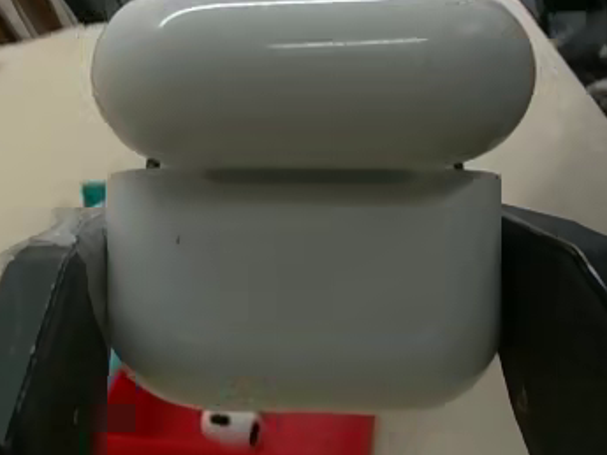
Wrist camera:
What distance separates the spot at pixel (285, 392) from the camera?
Around 89mm

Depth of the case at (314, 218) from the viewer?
Around 86mm

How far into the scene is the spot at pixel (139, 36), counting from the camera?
Around 75mm

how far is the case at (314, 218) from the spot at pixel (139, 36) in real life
Around 30mm

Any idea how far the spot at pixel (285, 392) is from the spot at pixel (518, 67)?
Around 48mm

